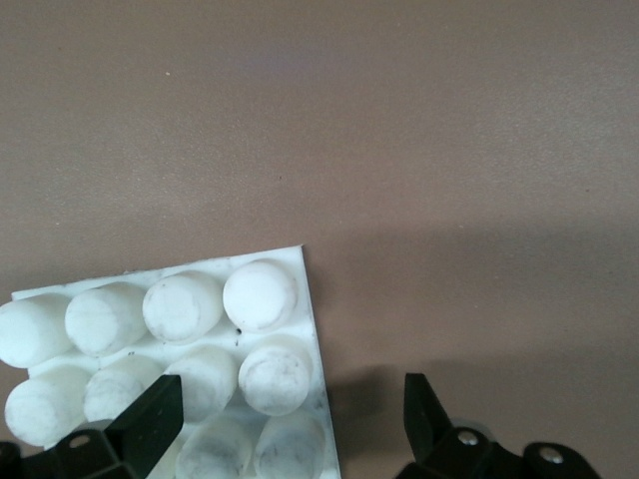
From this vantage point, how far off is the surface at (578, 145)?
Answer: Around 15.3 cm.
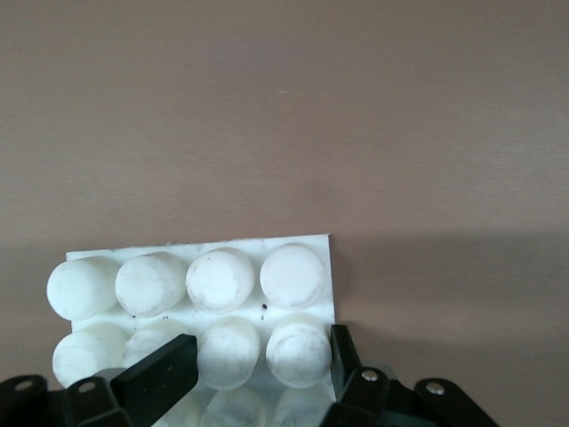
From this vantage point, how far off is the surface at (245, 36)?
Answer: Around 16.5 cm.
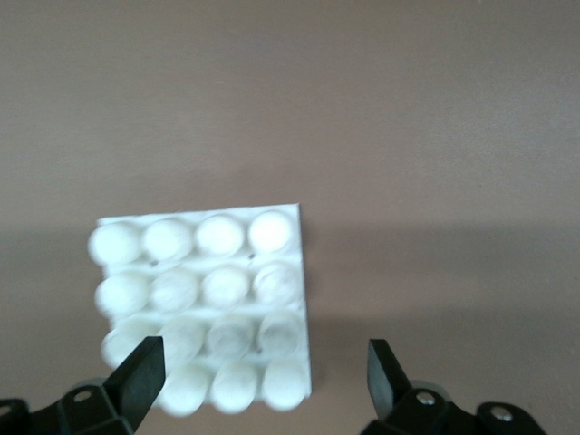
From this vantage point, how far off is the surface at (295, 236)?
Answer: Around 22.3 cm.
